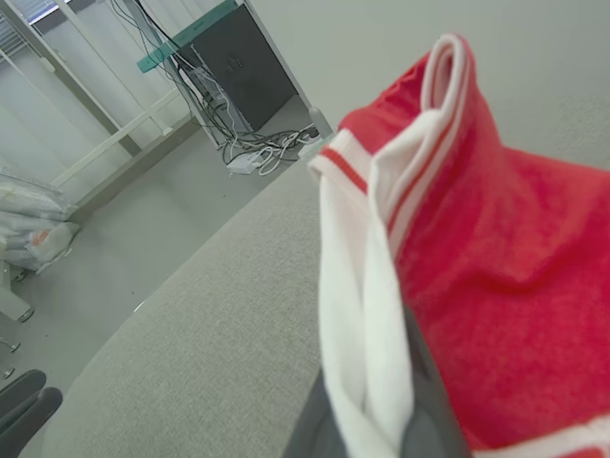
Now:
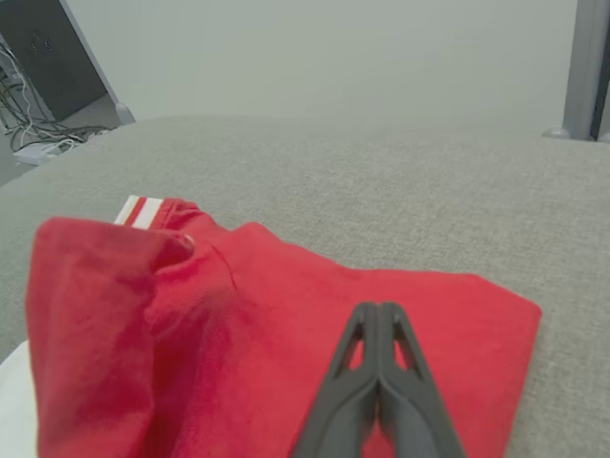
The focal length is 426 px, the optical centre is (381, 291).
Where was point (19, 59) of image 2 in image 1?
[221, 81]
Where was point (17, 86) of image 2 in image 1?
[222, 106]
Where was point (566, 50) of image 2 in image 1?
out of view
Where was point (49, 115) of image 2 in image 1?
[249, 127]
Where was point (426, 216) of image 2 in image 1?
out of view
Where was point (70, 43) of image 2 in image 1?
[257, 58]
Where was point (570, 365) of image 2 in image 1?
out of view
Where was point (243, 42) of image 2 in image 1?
[431, 17]
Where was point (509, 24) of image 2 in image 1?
out of view
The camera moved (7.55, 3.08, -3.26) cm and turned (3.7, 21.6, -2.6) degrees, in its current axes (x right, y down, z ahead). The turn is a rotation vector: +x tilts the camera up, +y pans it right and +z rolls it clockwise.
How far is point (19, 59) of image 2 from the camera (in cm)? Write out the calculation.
Match in image 1: (221, 81)
Lens distortion: too large to triangulate
Depth ~ 170.7 cm
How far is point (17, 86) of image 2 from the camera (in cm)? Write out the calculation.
Match in image 1: (222, 106)
Lens distortion: too large to triangulate
Depth ~ 173.0 cm
